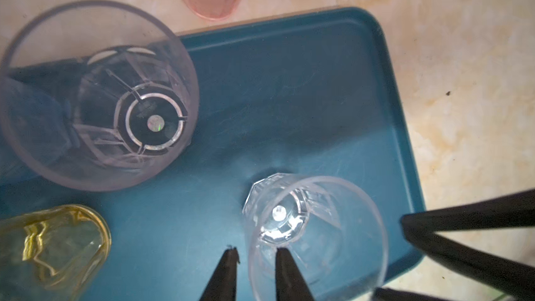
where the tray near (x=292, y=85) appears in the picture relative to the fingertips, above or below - Above
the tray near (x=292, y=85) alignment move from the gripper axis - Right by 3.9 centimeters, up by 3.8 centimeters
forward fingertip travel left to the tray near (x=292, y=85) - 15.4 centimeters
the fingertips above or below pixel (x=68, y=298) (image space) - Above
